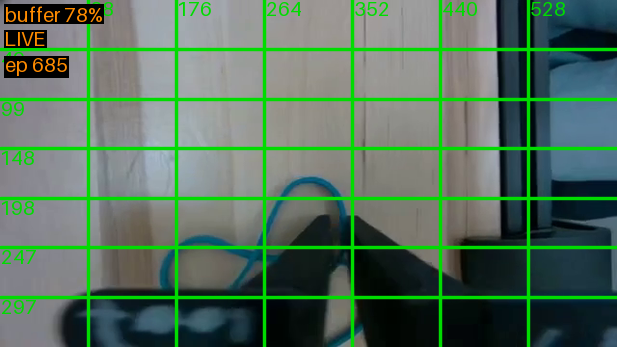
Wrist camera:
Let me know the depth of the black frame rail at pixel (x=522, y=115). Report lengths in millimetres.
approx. 106 millimetres
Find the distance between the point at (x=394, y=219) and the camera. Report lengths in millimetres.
approx. 104 millimetres
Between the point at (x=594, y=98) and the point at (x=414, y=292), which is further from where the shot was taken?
the point at (x=594, y=98)
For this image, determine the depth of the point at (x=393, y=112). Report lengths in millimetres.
approx. 102 millimetres
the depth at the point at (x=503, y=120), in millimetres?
approx. 105 millimetres
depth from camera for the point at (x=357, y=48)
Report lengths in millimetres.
approx. 100 millimetres
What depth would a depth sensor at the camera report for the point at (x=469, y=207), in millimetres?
approx. 105 millimetres
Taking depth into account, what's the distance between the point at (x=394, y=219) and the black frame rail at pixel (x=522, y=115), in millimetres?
approx. 57 millimetres
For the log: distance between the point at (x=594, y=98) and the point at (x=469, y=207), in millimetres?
approx. 59 millimetres
